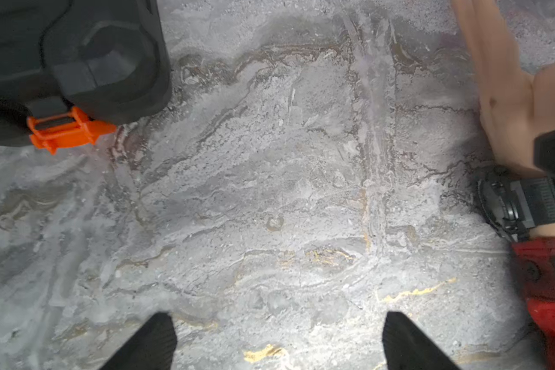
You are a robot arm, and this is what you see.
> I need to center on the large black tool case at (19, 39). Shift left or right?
left
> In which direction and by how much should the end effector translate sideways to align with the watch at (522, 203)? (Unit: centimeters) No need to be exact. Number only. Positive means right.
+17
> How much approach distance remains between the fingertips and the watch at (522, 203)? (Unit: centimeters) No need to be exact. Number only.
11
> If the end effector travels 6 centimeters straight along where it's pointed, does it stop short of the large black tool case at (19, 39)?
Yep.
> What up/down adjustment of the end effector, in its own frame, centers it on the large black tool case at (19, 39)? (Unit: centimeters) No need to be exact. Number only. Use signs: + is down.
-8
